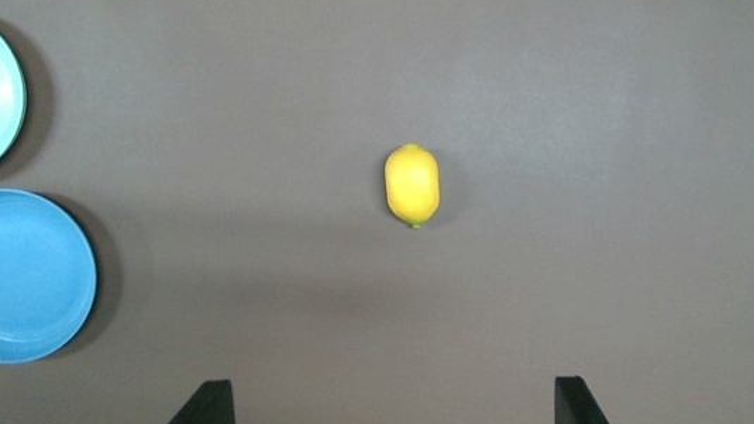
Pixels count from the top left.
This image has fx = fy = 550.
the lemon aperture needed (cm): 5.8
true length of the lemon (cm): 9.1
